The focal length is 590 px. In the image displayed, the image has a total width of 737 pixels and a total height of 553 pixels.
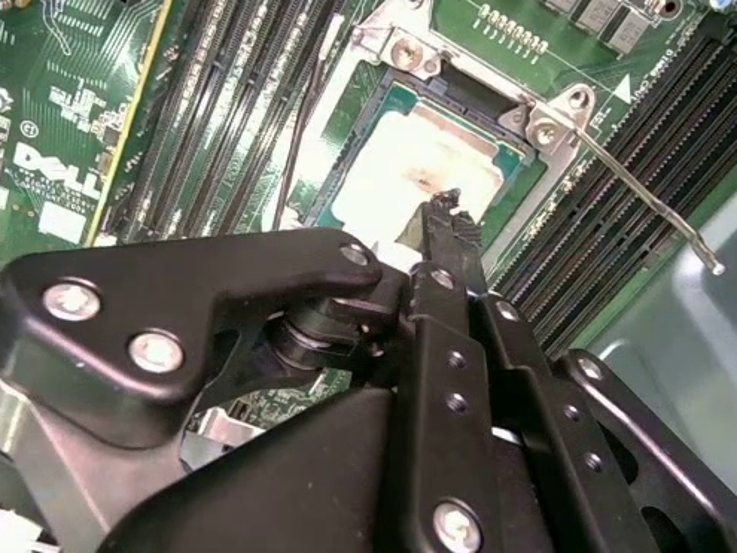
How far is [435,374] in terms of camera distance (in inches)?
3.52

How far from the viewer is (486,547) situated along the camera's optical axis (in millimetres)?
64

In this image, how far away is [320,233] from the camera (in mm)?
119

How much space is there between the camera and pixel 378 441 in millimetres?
81

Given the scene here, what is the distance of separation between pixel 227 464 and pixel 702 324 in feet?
0.533

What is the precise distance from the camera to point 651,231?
18.9 centimetres

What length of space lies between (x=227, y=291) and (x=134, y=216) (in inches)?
4.45

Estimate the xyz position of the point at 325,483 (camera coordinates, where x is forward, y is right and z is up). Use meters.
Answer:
(0.071, -0.005, -0.025)

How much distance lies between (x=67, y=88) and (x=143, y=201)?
3.8cm

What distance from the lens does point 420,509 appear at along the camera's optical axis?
2.52 inches

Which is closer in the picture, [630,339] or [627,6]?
[627,6]

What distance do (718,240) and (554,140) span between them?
0.069 meters

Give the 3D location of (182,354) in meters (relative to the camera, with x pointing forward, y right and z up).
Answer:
(0.074, -0.023, -0.010)

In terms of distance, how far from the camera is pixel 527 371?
0.104m

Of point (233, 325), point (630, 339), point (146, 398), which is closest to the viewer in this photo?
point (146, 398)

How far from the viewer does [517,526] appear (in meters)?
0.078

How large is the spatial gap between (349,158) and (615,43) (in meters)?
0.080

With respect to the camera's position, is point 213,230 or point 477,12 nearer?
point 477,12

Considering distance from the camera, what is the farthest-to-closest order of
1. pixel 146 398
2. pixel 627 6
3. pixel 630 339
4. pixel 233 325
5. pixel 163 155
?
pixel 630 339 > pixel 163 155 > pixel 627 6 > pixel 233 325 > pixel 146 398

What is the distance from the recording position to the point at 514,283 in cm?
20.3

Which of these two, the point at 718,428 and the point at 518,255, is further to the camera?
the point at 518,255

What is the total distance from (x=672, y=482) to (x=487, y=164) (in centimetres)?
10.0

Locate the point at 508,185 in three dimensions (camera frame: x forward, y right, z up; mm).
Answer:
(180, 43, 28)
